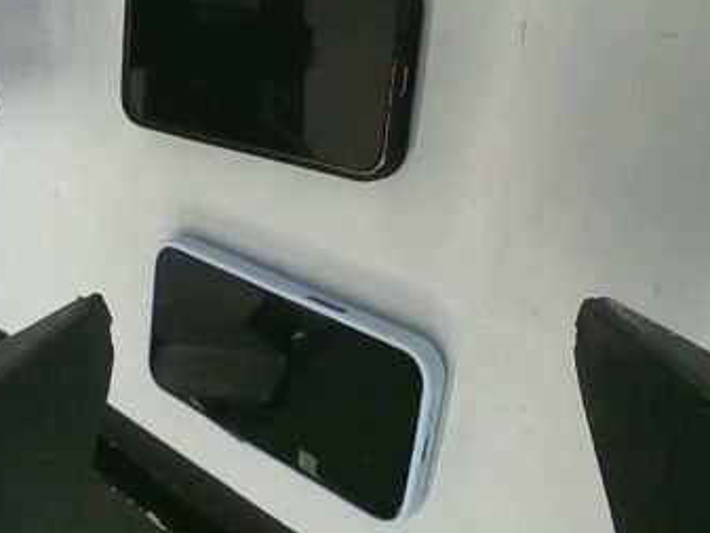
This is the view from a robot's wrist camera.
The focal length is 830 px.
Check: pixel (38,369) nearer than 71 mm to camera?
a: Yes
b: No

b

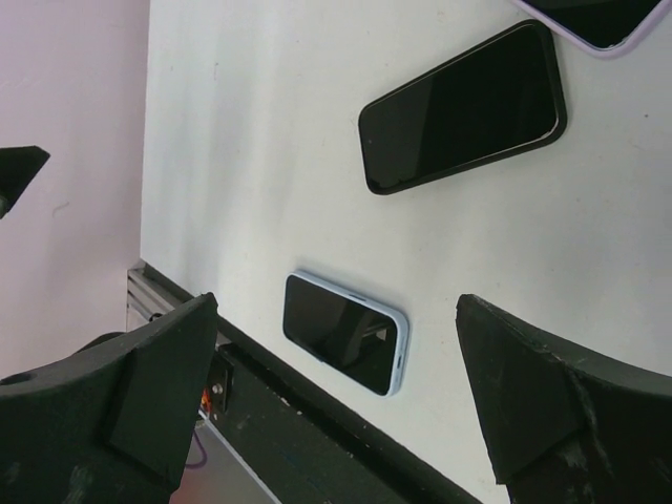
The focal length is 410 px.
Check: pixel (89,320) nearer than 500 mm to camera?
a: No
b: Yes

a

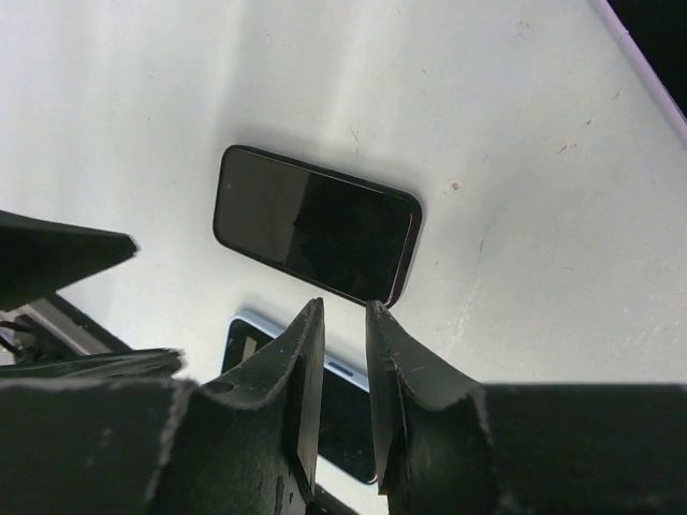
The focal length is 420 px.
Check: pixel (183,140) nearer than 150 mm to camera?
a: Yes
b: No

b

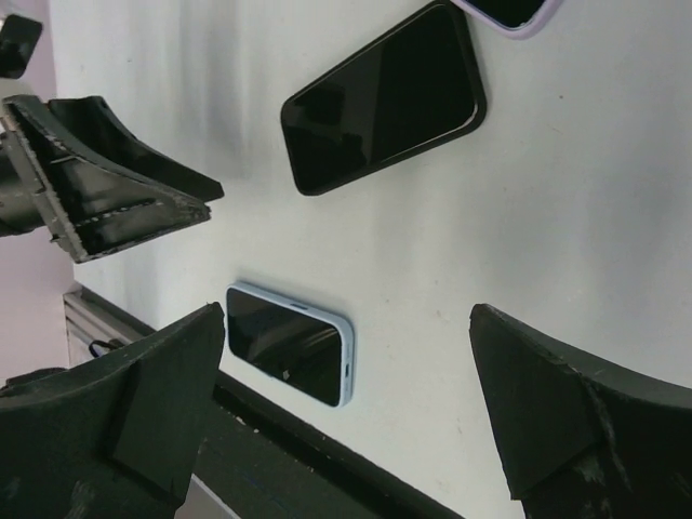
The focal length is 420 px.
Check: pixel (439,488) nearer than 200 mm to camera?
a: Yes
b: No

b

